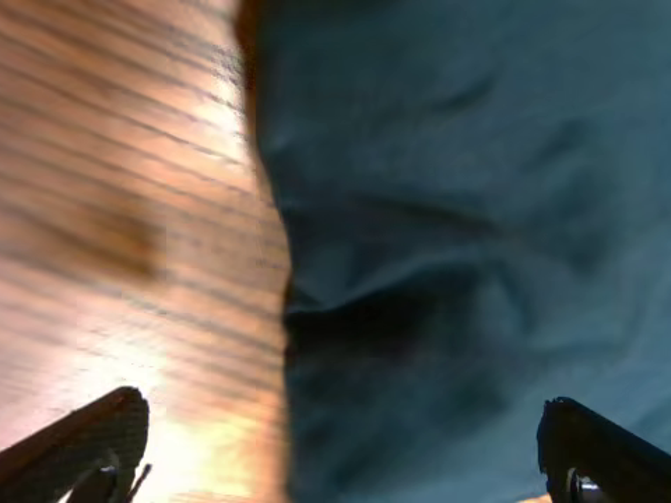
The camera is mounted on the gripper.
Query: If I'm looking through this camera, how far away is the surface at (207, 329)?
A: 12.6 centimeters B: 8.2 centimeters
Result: A
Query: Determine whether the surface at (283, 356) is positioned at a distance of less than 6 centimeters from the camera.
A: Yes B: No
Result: B
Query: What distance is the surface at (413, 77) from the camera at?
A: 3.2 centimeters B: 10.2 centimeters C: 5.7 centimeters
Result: B
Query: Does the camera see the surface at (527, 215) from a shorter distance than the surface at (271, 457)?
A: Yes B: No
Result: A
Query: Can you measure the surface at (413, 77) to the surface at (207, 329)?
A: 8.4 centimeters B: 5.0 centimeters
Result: A
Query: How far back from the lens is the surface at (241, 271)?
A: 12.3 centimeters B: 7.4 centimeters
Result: A
